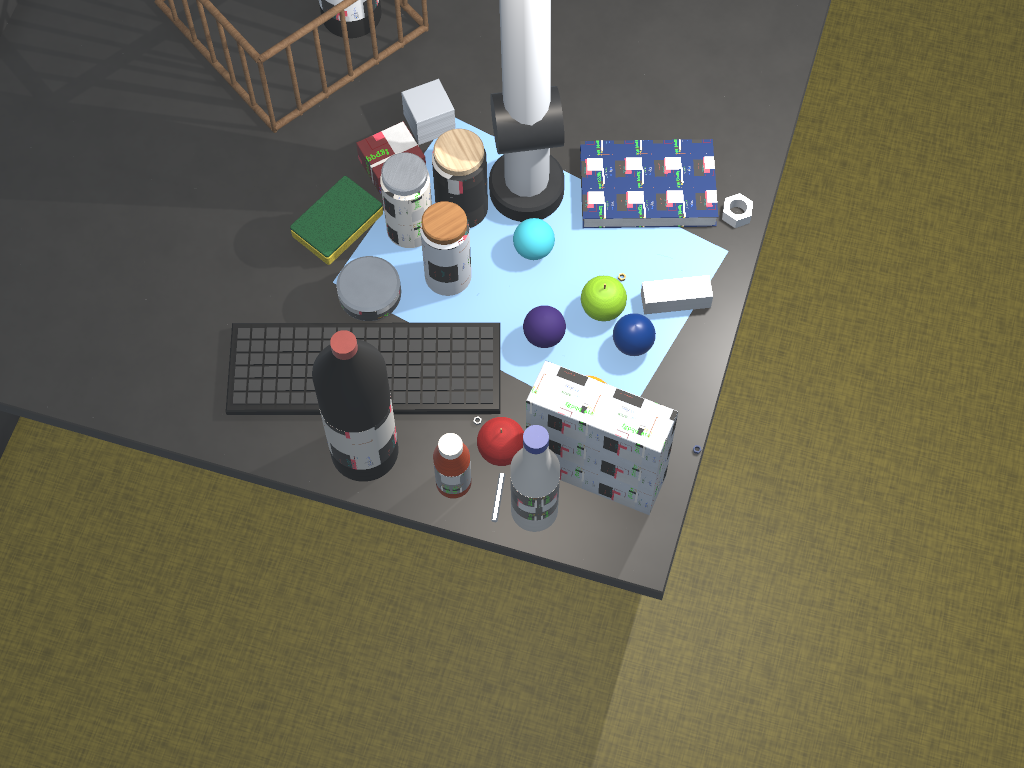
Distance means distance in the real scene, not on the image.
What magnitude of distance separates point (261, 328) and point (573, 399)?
486mm

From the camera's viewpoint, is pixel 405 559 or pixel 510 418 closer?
pixel 510 418

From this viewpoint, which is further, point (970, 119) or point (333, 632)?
point (970, 119)

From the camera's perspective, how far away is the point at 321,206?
2.455 m

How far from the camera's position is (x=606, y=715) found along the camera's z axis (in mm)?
2832

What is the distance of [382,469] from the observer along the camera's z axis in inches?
90.32

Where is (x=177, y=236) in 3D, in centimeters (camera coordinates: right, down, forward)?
(-46.0, -20.3, 246.7)

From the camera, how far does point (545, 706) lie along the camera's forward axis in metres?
2.838

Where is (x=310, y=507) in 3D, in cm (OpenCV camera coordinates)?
(-33.5, 20.5, 298.5)

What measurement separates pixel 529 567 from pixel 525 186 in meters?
0.764

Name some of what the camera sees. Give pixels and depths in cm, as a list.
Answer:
- ball (634,334): 233.8 cm

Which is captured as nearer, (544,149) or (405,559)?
(544,149)

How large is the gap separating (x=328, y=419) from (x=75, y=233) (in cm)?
54.9

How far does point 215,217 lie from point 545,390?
611 mm

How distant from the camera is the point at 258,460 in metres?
2.322

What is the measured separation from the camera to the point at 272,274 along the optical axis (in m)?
2.441

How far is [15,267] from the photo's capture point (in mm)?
2447

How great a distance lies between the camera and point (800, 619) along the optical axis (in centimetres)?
289.8
